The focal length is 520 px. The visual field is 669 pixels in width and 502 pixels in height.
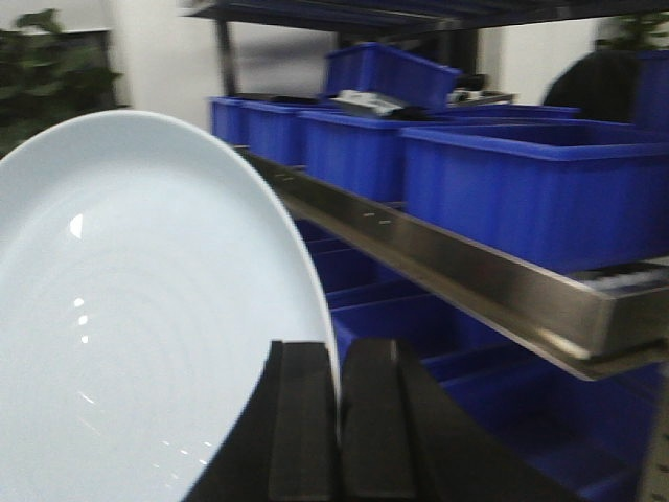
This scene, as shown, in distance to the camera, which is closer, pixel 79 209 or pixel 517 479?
pixel 517 479

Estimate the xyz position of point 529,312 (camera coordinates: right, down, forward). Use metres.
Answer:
(0.251, 0.101, 0.670)

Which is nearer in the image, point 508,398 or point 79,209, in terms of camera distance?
point 79,209

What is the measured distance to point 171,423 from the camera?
173 millimetres

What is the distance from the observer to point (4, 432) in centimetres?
19.5

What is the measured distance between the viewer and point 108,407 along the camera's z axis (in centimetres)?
17.8

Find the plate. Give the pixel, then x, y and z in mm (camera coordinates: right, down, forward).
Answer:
(137, 315), at (-68, 28, 179)

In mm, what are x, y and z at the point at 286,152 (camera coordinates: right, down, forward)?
(-126, -216, 1371)

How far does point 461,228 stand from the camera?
79.4 cm

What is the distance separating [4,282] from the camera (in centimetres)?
20.5

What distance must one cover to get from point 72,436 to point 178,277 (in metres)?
0.066

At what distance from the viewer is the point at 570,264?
2.289 feet

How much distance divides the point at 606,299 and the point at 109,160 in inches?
21.89

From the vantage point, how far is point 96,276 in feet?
0.611

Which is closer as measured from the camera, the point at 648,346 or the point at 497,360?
the point at 648,346

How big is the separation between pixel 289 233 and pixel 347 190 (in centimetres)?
91.0

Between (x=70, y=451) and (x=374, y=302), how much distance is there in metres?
1.349

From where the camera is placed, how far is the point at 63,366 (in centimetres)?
18.4
